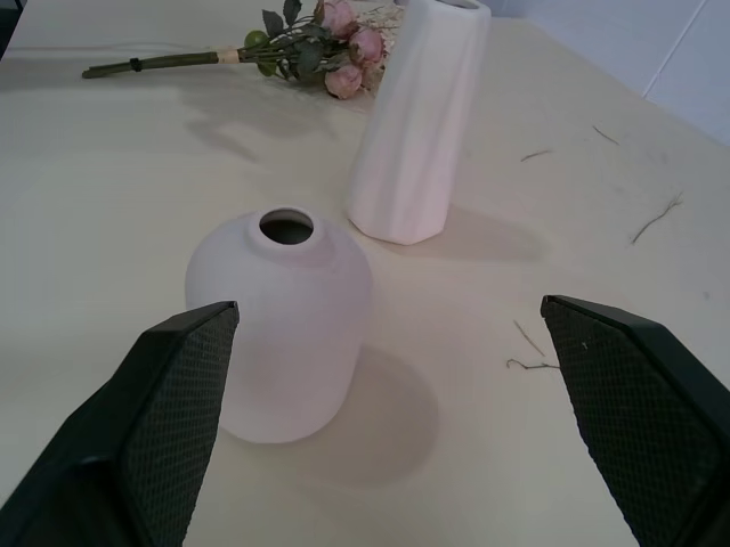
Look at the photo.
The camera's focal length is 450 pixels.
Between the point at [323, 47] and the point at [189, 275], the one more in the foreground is the point at [189, 275].
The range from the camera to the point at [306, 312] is 150 millimeters.
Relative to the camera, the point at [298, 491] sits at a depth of 180 millimeters.
